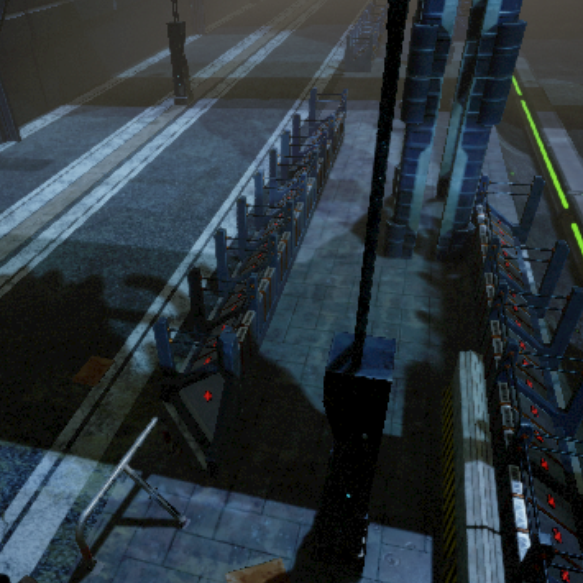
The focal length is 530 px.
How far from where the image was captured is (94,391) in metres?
6.97

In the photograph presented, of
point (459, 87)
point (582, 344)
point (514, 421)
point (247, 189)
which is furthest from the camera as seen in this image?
point (247, 189)

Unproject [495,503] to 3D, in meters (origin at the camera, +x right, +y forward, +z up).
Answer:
(1.78, 4.79, -1.91)

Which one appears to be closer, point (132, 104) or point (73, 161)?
point (73, 161)

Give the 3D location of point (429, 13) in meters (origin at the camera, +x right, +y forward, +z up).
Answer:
(1.80, 7.89, 3.73)

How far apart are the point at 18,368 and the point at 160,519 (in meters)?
3.56

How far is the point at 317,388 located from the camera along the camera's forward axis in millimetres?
7131

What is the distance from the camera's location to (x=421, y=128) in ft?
28.5

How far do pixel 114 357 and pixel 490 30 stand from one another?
6917 millimetres

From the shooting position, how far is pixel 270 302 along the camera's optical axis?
27.1 feet

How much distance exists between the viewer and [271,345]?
7.88m

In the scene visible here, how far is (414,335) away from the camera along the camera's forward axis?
320 inches

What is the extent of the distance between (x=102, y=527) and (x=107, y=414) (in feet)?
5.58

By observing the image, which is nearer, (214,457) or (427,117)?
(214,457)

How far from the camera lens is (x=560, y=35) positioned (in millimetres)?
31909

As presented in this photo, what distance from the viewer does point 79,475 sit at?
5.79m

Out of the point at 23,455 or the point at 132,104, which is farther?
the point at 132,104

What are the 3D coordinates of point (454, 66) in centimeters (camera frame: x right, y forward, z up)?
(603, 2214, 849)

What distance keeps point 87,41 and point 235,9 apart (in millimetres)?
20709

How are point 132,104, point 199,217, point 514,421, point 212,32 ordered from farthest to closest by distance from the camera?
point 212,32 → point 132,104 → point 199,217 → point 514,421

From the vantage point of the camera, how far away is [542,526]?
485cm

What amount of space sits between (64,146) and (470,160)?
1194 cm

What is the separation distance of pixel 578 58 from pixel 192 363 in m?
27.3
